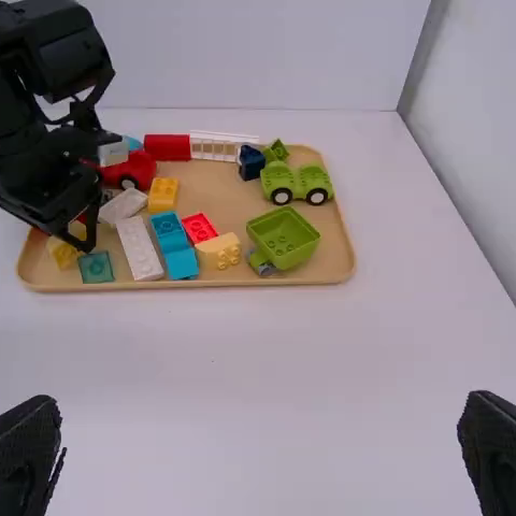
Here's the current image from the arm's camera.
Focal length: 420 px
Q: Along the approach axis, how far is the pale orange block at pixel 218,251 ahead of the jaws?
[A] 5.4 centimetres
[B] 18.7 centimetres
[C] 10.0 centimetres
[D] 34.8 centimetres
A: D
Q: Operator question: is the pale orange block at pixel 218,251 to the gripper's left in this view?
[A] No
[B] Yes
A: B
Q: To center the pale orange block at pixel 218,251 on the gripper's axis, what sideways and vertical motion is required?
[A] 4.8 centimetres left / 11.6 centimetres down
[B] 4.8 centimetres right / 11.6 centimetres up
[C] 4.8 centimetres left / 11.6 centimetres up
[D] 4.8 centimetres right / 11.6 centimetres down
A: A
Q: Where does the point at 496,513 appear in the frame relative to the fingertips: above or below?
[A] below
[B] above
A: A
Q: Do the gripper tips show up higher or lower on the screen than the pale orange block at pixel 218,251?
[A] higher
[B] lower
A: B
